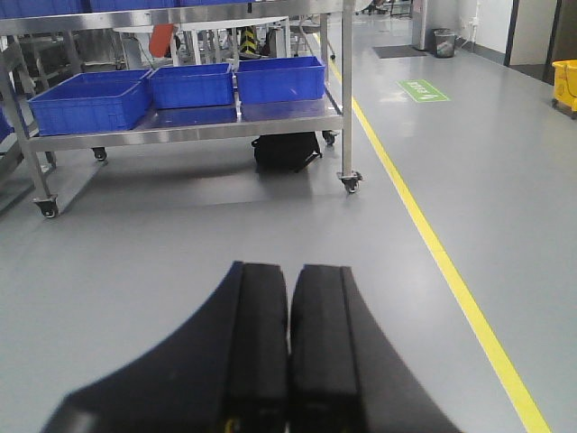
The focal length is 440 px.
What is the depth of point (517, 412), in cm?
107.6
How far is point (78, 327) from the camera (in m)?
1.406
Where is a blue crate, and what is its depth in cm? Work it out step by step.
Pixel: (199, 85)
Endpoints: (151, 89), (232, 83)
Size in pixels = sqrt((232 - 151)^2 + (89 - 83)^2) = 81 px
Actual size: about 40.2 cm
Distance = focal length * actual size / size in pixels = 440 * 40.2 / 81 = 218.4 cm
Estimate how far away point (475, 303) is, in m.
1.424
